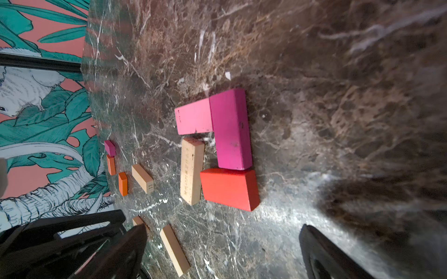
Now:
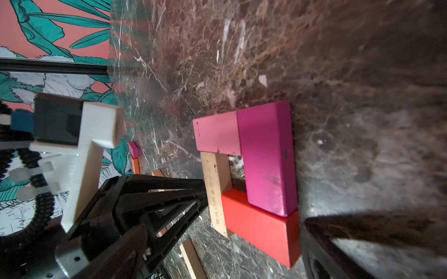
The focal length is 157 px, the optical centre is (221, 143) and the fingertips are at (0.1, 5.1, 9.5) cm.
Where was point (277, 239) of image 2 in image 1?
[240, 191]
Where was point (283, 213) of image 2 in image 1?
[242, 167]
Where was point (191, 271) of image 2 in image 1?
[172, 255]
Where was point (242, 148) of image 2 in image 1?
[213, 125]
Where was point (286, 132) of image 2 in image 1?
[242, 109]
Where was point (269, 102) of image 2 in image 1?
[231, 89]
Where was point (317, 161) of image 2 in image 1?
[263, 129]
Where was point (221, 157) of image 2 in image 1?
[199, 139]
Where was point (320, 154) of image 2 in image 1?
[263, 124]
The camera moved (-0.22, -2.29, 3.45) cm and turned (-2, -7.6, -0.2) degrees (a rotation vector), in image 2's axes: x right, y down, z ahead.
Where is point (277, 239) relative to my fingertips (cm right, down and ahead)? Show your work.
In image 1: (240, 191)
Lens distortion: small
Without the rotation = (240, 191) rotated by (2, 7.6, 0.2) degrees = (261, 186)
Shift in y = 186 - 239 = -53 px
Pixels from centre = 186 - 143 = 43 px
Depth = (focal length * move down - pixels from centre * move ahead) / shift = (157 * (-2.29) - 43 * 3.45) / (-53) = (-359.53 - 148.35) / (-53) = -507.88 / (-53) = 9.6 cm
Right of the camera: about 3.5 cm
Down from the camera: about 5.5 cm
From the fingertips = (right, down, depth) - fingertips = (3.5, 5.5, 9.6) - (0.1, 5.1, 9.5) = (3.4, 0.4, 0.1) cm
Between the fingers? maybe
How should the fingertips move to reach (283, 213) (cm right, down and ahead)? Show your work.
In image 1: (242, 167)
Lens distortion: small
Without the rotation = (242, 167) rotated by (2, 7.6, 0.2) degrees = (263, 162)
Shift in y = 162 - 213 = -51 px
Pixels from centre = 162 - 143 = 19 px
Depth = (focal length * move down - pixels from centre * move ahead) / shift = (157 * (-2.29) - 19 * 3.45) / (-51) = (-359.53 - 65.55) / (-51) = -425.08 / (-51) = 8.3 cm
Right of the camera: about 3.3 cm
Down from the camera: about 3.5 cm
From the fingertips = (right, down, depth) - fingertips = (3.3, 3.5, 8.3) - (0.1, 5.1, 9.5) = (3.2, -1.6, -1.2) cm
Between the fingers? no
